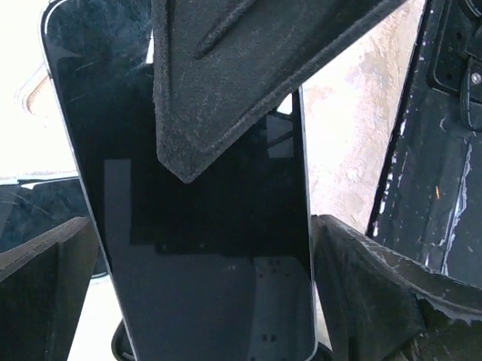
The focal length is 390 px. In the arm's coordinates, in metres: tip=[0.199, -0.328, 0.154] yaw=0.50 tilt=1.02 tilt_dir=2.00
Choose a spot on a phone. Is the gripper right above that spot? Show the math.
Phone: at (205, 245)
Going straight down, the gripper lands at: (203, 225)
Gap right in the image ≈ -0.002 m
Gap up in the image ≈ -0.007 m
Image right, in the arm's axes = (cos(yaw), sin(yaw)) = (cos(0.50), sin(0.50)) = (0.878, 0.479)
Image up, in the arm's axes = (-sin(yaw), cos(yaw)) = (-0.479, 0.878)
Move = gap right × image right + gap up × image up = -0.002 × (0.878, 0.479) + (-0.007) × (-0.479, 0.878) = (0.002, -0.007) m
New position = tip + move = (0.199, -0.328) + (0.002, -0.007) = (0.201, -0.335) m
Distance to move = √(0.002² + (-0.007)²) = 0.007 m
Lined up (within 0.02 m)? 0.007 < 0.02, so yes
